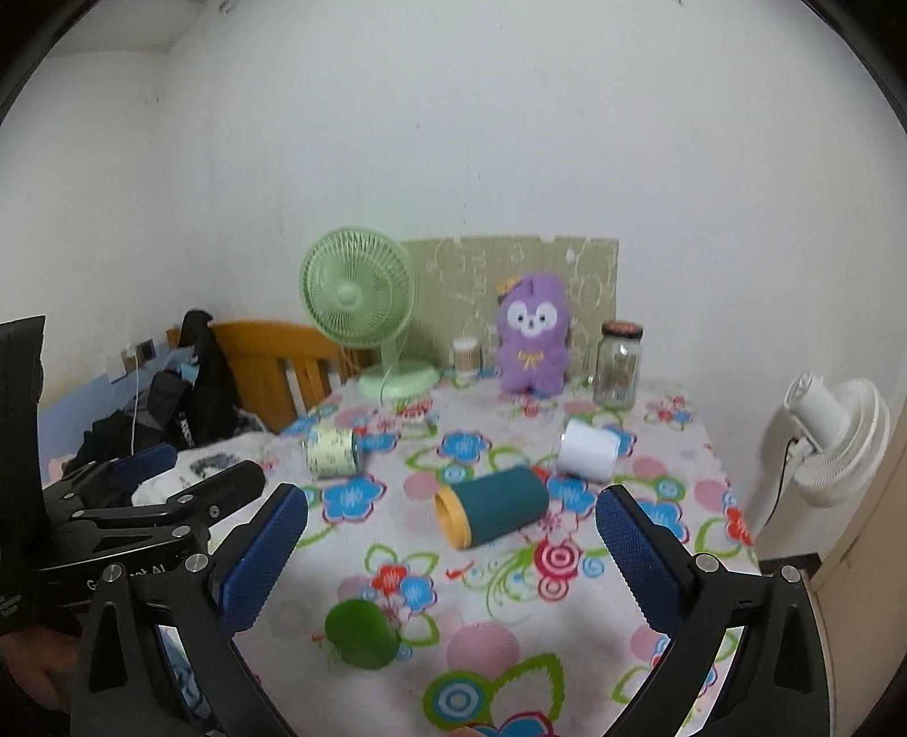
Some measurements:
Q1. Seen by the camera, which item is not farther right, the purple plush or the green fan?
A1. the green fan

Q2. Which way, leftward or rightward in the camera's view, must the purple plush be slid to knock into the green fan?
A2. leftward

